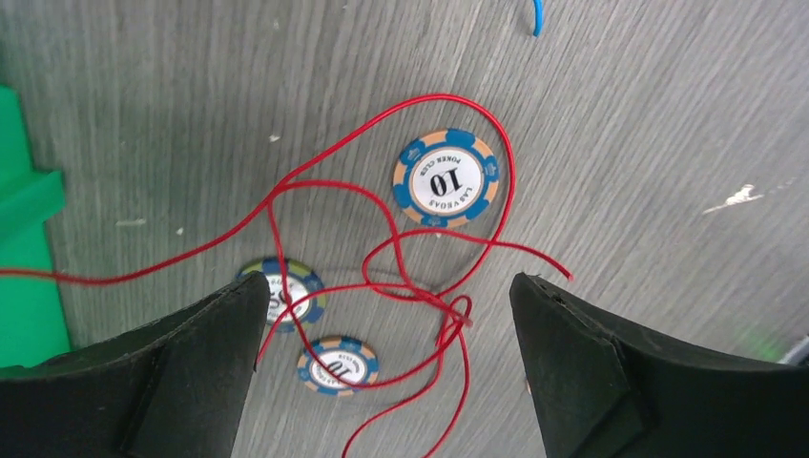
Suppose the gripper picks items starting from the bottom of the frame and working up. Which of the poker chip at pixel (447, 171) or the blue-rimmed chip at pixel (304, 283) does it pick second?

The poker chip.

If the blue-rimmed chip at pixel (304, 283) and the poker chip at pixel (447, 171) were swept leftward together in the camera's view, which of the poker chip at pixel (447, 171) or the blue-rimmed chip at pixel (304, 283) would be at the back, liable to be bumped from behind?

The poker chip.

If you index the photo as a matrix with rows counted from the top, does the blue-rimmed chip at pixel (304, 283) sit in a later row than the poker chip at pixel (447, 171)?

Yes.

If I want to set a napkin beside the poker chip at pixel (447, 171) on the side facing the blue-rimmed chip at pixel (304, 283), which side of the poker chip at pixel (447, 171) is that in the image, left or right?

Left.

